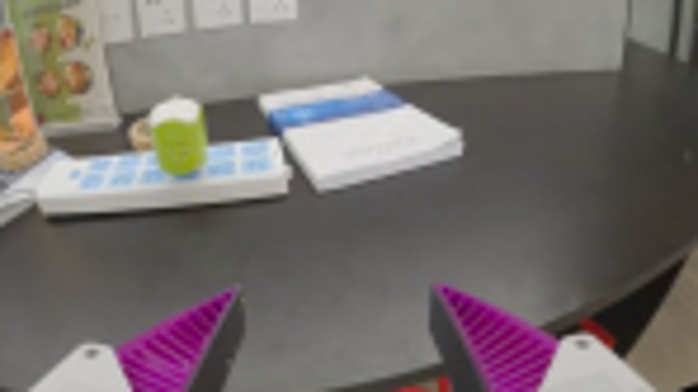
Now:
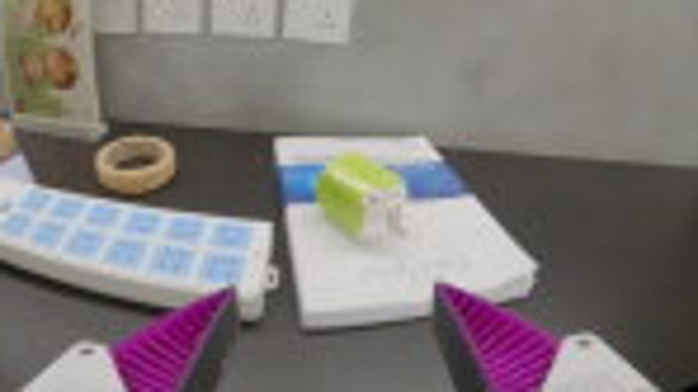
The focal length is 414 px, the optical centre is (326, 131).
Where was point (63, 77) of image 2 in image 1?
[80, 85]
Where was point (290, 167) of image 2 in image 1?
[276, 111]
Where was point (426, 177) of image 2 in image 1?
[375, 99]
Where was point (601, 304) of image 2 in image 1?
[520, 154]
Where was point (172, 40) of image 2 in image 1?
[164, 39]
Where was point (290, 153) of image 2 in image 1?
[272, 103]
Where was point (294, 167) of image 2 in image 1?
[279, 110]
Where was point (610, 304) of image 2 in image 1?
[527, 154]
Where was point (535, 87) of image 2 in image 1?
[445, 26]
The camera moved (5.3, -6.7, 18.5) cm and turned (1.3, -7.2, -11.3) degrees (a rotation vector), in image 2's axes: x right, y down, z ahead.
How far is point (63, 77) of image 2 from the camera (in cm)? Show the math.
Same point in image 1: (80, 85)
Lens distortion: too large to triangulate
Depth: about 52.3 cm
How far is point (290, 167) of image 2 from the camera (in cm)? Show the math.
Same point in image 1: (276, 111)
Lens distortion: small
Without the rotation = (276, 111) rotated by (-1.3, 7.2, 11.3) degrees = (332, 116)
Shift in y = 116 - 167 = -51 px
Pixels from centre = 116 - 131 = -15 px
Depth = (focal length * move down - pixels from centre * move ahead) / shift = (414 * (-6.7) - (-15) * 18.5) / (-51) = (-2773.8 - (-277.5)) / (-51) = -2496.3 / (-51) = 48.9 cm
